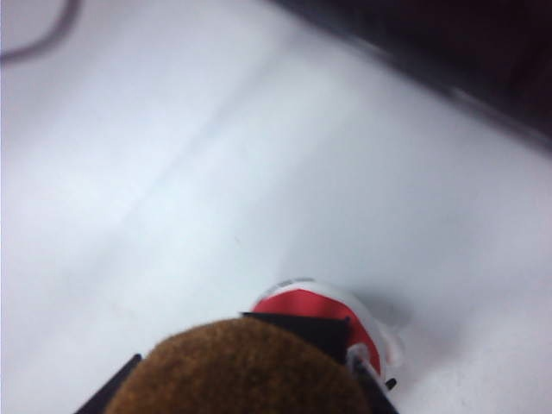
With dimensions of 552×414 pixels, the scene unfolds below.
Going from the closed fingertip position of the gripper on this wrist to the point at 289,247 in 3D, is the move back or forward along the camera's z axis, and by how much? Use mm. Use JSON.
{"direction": "forward", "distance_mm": 85}

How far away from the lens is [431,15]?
13.4 cm

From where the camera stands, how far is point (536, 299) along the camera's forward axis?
151 mm

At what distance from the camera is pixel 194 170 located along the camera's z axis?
0.197 meters

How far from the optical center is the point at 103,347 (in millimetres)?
208

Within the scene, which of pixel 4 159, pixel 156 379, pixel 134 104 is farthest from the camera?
pixel 4 159

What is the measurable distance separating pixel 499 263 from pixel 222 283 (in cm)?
12.1

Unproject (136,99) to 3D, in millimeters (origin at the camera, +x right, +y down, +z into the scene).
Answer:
(-77, -56, 210)

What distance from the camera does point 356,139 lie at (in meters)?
0.174

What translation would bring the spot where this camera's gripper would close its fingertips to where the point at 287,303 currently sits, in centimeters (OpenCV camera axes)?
(1.1, -0.4, 3.9)

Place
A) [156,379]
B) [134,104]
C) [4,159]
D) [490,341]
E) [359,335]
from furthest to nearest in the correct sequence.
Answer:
[4,159] → [134,104] → [490,341] → [359,335] → [156,379]

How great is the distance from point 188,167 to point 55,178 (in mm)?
84

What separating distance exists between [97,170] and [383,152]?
0.497 feet

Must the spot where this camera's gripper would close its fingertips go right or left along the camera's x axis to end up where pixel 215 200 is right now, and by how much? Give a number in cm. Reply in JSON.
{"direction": "left", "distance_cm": 2.3}

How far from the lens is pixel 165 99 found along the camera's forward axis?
20.4 cm

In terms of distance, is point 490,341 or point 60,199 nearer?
point 490,341

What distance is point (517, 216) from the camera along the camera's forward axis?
15.4 cm

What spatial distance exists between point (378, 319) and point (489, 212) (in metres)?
0.063

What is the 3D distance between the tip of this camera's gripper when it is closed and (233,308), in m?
0.093

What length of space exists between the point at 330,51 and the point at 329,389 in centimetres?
15.2

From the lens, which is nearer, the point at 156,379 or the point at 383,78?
the point at 156,379

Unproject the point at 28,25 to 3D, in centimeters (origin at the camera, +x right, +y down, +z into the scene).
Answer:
(-15.2, -10.8, 23.5)

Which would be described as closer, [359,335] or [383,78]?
[359,335]

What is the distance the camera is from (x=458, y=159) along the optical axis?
162mm

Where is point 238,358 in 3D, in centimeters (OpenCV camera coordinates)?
(-0.8, 2.8, 7.3)

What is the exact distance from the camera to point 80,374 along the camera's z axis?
8.32 inches

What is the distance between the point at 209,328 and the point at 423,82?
0.451ft
